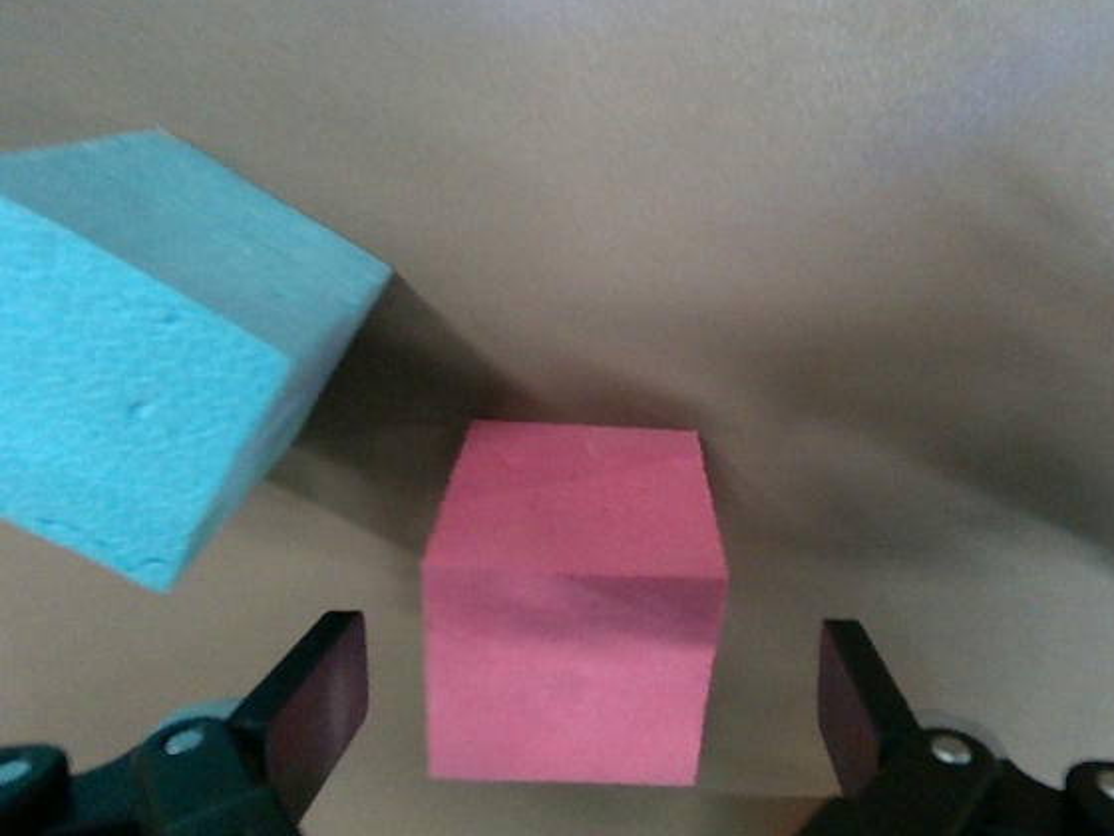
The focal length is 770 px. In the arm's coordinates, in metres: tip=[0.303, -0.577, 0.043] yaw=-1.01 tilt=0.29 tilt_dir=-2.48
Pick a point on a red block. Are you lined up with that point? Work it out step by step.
Red block: pixel (573, 604)
Going straight down, the gripper lands at: (594, 658)
Error right in the picture ≈ -0.002 m
Error up in the picture ≈ 0.020 m
Picture right, in the arm's axes = (cos(yaw), sin(yaw)) = (cos(-1.01), sin(-1.01)) = (0.532, -0.847)
Picture up, in the arm's axes = (-sin(yaw), cos(yaw)) = (0.847, 0.532)
Move = error right × picture right + error up × picture up = -0.002 × (0.532, -0.847) + 0.020 × (0.847, 0.532) = (0.016, 0.012) m
New position = tip + move = (0.303, -0.577) + (0.016, 0.012) = (0.319, -0.565) m
Distance to move = √(0.016² + 0.012²) = 0.02000 m
Lined up (within 0.02 m)? 0.02000 ≥ 0.02, so no
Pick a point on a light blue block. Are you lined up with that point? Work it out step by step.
Light blue block: pixel (140, 369)
Going straight down, the gripper lands at: (594, 658)
Error right in the picture ≈ -0.071 m
Error up in the picture ≈ 0.073 m
Picture right, in the arm's axes = (cos(yaw), sin(yaw)) = (cos(-1.01), sin(-1.01)) = (0.532, -0.847)
Picture up, in the arm's axes = (-sin(yaw), cos(yaw)) = (0.847, 0.532)
Move = error right × picture right + error up × picture up = -0.071 × (0.532, -0.847) + 0.073 × (0.847, 0.532) = (0.024, 0.099) m
New position = tip + move = (0.303, -0.577) + (0.024, 0.099) = (0.327, -0.478) m
Distance to move = √(0.024² + 0.099²) = 0.102 m
Lined up (within 0.02 m)? 0.102 ≥ 0.02, so no
